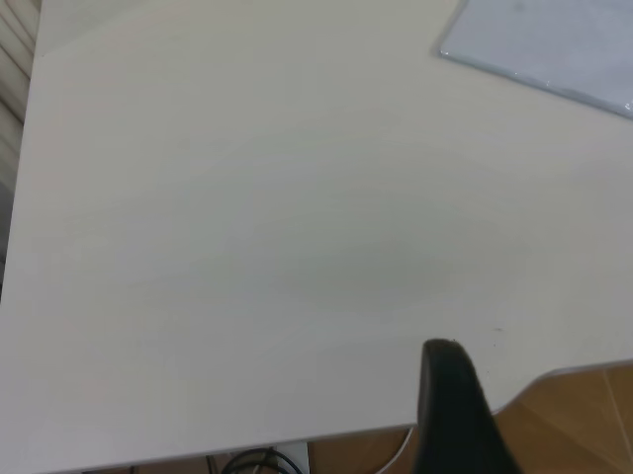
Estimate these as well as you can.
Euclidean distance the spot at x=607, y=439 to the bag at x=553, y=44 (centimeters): 84.3
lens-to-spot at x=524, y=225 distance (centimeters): 49.2
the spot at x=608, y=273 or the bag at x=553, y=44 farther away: bag at x=553, y=44
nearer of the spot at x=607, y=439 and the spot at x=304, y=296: spot at x=304, y=296
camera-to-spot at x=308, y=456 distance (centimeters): 125.4
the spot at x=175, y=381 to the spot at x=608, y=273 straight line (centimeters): 34.0
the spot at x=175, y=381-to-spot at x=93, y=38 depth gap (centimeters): 17.9
